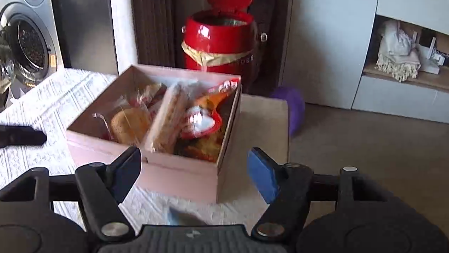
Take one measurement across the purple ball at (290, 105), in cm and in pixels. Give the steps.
Physical size ≈ 20.1 cm
Edges: (281, 86), (301, 125)
Size in pixels = √((301 − 281)² + (125 − 86)²) = 44 px
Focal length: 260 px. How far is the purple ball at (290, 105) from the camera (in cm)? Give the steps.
Distance = focal length × physical size ÷ size in pixels = 260 × 20.1 ÷ 44 = 118.8 cm
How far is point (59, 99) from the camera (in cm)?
48.3
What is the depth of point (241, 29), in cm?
78.4
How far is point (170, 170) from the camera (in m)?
0.271
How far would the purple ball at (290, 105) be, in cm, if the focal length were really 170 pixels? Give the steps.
Distance = focal length × physical size ÷ size in pixels = 170 × 20.1 ÷ 44 = 77.7 cm
